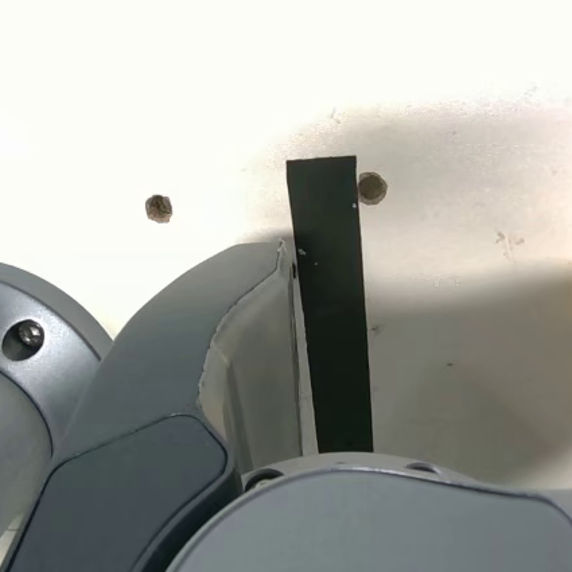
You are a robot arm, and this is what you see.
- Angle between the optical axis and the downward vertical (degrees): 24
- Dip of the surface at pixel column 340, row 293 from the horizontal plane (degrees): 0
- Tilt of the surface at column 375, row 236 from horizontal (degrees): 0
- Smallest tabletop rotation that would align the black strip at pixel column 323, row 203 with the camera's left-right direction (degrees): 83
